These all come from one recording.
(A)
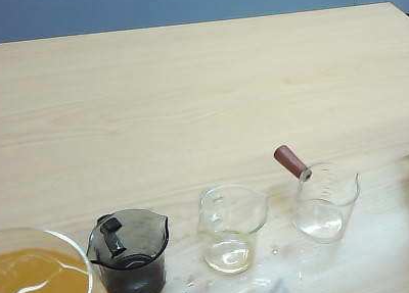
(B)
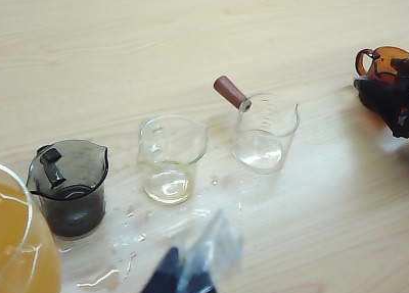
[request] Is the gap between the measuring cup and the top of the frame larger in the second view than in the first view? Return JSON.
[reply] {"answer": "no"}
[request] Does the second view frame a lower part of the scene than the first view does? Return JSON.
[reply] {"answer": "yes"}
